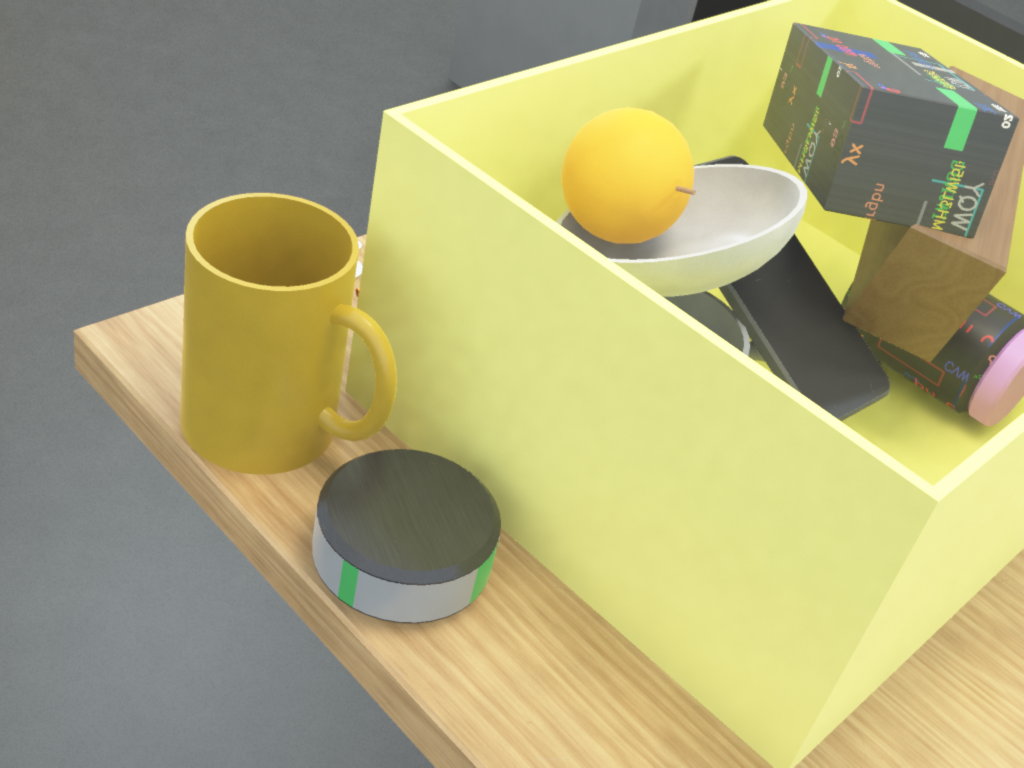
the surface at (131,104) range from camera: 227.4 cm
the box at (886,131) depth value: 61.5 cm
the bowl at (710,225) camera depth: 65.0 cm
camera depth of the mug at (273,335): 58.2 cm
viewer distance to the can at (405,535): 57.6 cm
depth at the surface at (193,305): 59.0 cm
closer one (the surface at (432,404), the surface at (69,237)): The surface at (432,404)
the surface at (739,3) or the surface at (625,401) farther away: The surface at (739,3)
